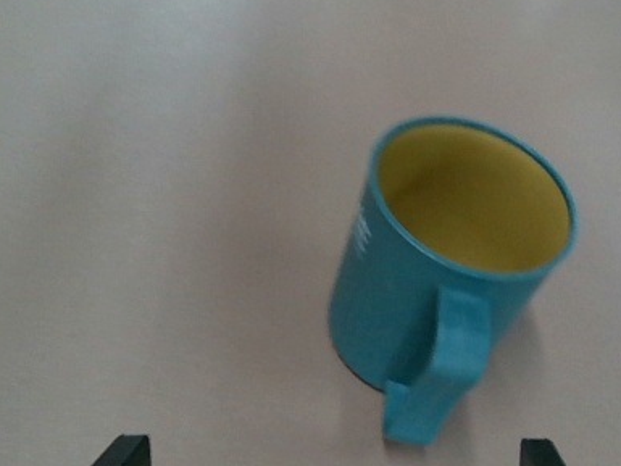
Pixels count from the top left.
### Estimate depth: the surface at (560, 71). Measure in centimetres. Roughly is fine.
Seen from the camera, the surface at (560, 71) lies at a depth of 48 cm.

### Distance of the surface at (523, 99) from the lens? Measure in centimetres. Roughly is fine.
Looking through the camera, the surface at (523, 99) is about 44 cm away.

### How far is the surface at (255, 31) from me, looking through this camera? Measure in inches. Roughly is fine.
In camera coordinates, the surface at (255, 31) has a depth of 17 in.

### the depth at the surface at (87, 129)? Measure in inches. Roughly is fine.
The z-distance from the camera to the surface at (87, 129) is 13 in.

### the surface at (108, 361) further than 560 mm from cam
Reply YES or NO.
NO

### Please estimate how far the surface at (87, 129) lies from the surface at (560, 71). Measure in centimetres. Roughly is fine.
distance from the surface at (87, 129) to the surface at (560, 71) is roughly 35 cm

